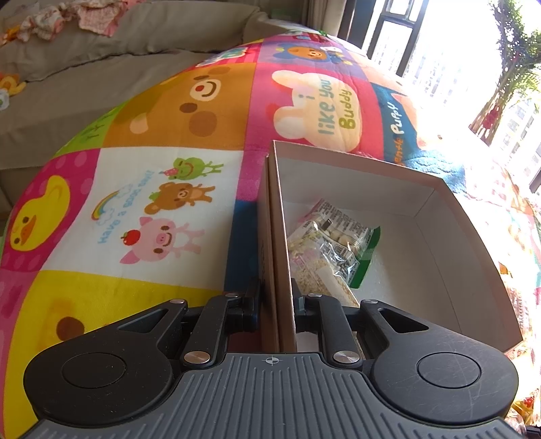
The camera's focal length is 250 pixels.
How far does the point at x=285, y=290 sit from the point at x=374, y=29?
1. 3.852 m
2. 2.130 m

1.

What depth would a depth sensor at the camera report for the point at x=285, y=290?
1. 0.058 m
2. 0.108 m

2.

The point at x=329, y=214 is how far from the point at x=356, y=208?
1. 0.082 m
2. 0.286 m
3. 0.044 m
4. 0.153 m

3.

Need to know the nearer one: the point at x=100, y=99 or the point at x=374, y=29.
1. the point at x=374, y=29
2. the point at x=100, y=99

2.

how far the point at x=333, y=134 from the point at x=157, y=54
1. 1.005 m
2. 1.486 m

1.

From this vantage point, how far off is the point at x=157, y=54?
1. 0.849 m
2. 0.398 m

1.

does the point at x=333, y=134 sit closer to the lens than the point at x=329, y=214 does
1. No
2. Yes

1.

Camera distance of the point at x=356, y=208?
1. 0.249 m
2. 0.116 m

1.

